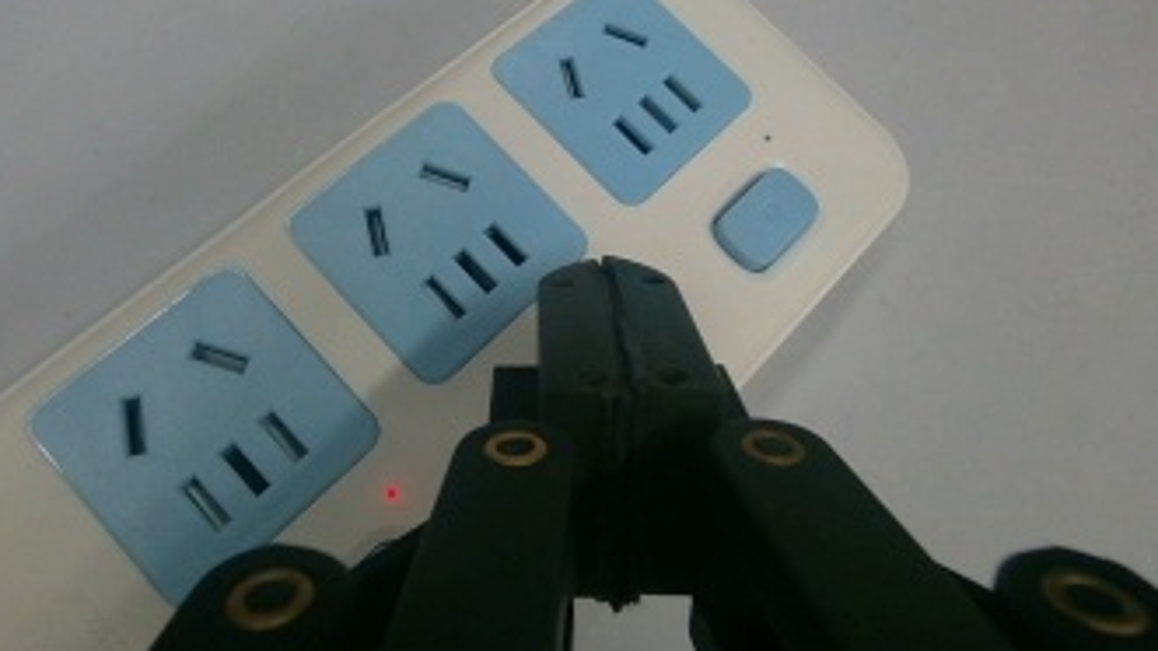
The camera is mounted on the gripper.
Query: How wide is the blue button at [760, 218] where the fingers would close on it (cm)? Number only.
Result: 1.2
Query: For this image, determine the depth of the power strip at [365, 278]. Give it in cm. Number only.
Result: 11.3
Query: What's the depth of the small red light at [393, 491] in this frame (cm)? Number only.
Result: 10.5
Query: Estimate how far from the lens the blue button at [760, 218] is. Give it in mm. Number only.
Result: 125
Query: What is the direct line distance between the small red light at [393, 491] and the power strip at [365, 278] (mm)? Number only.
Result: 31
